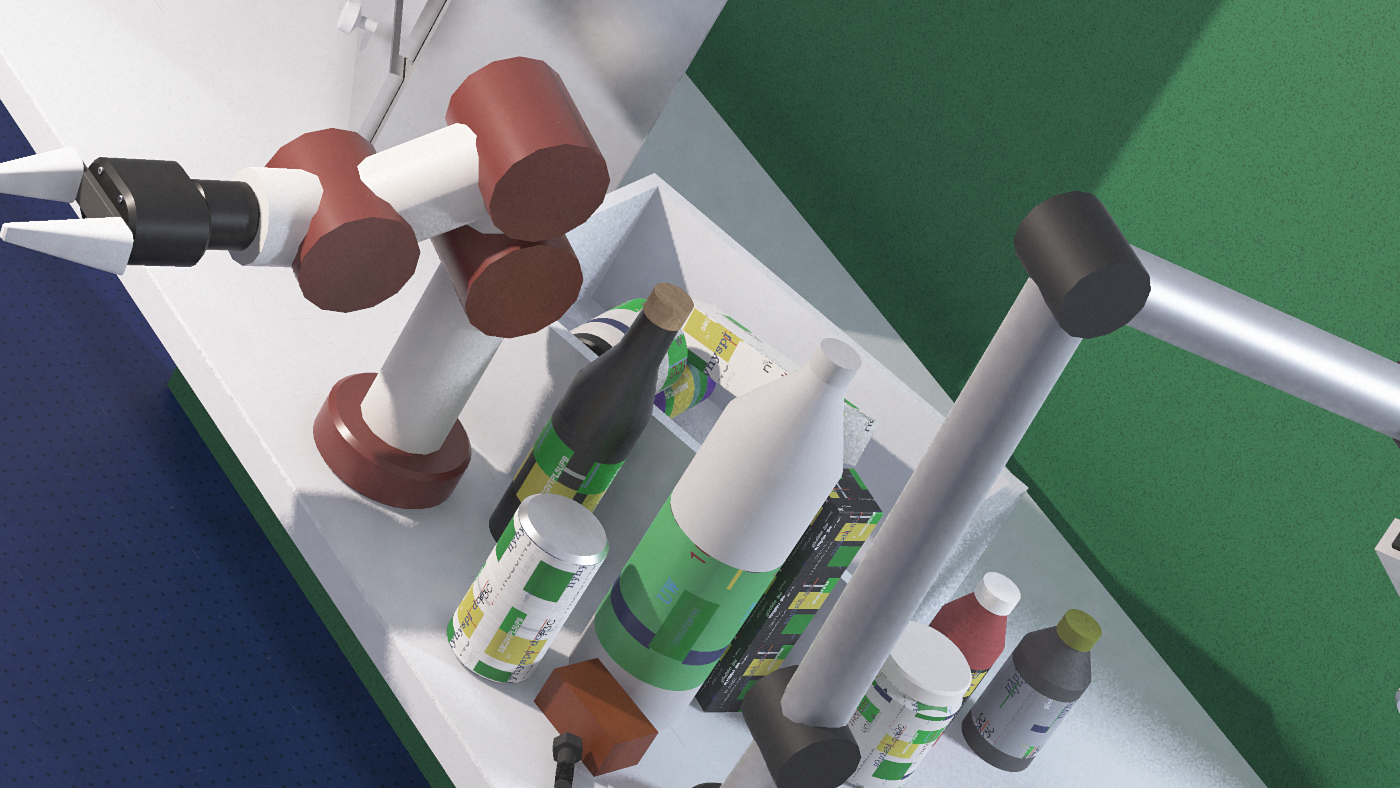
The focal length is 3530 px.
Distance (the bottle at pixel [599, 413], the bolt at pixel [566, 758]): 0.24 metres
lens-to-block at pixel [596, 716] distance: 2.33 metres
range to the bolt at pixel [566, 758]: 2.31 metres
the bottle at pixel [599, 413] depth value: 2.40 metres
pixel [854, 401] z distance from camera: 2.68 metres
